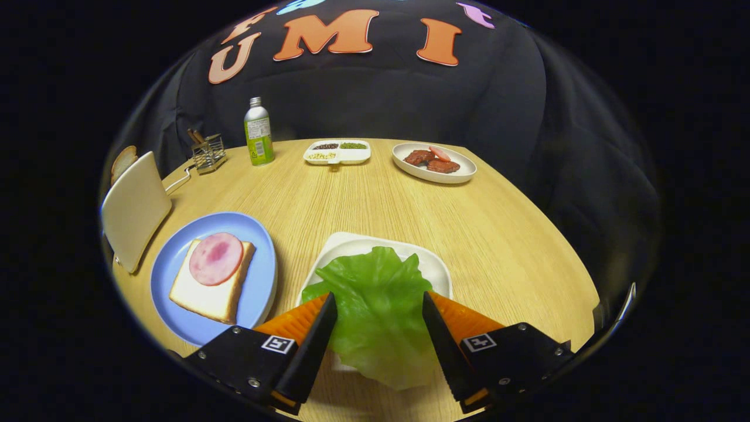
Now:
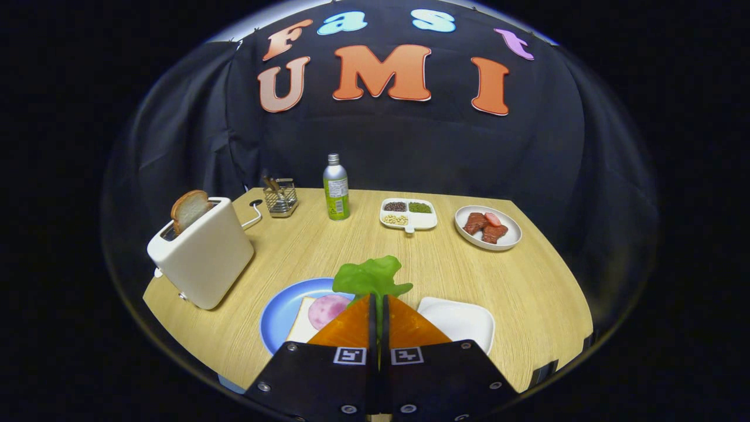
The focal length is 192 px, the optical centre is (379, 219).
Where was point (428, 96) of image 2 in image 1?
[368, 48]
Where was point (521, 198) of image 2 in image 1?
[476, 146]
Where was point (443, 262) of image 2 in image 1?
[372, 195]
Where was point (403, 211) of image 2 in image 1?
[333, 149]
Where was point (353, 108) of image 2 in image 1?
[292, 66]
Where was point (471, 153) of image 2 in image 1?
[416, 98]
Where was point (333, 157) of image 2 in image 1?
[254, 100]
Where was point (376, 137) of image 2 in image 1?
[312, 87]
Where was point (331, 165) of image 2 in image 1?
[252, 107]
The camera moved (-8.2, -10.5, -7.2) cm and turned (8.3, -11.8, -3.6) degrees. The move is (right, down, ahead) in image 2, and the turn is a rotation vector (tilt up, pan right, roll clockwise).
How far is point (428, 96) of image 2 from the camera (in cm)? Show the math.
Match in image 1: (368, 48)
Lens distortion: too large to triangulate
Depth ≈ 52.8 cm
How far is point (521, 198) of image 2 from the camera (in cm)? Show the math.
Match in image 1: (476, 146)
Lens distortion: too large to triangulate
Depth ≈ 68.1 cm
